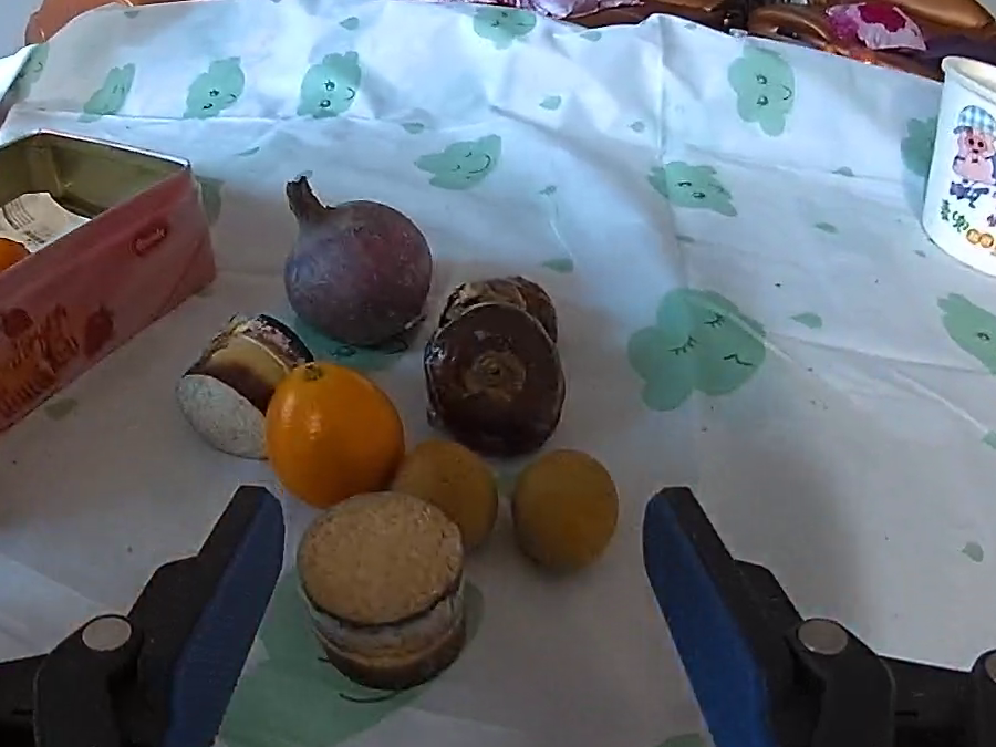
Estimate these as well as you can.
> From the middle of the image, which direction, left or right, should a sideways sweep go so that it reaches the border having never met the pink tin tray at (x=87, y=291)?
Right
> With two side-by-side cameras at this spot, which would have the bigger pixel offset between views: the cut stub or the purple round fruit at (x=359, y=260)?
The cut stub
> Which side edge, right or left, could the pink tin tray at (x=87, y=291) reach only after the longer sideways trip?
Right
> With one ping from a sonar on the camera, would it pick up the echo off the purple round fruit at (x=359, y=260) after the one off the cut stub?
Yes
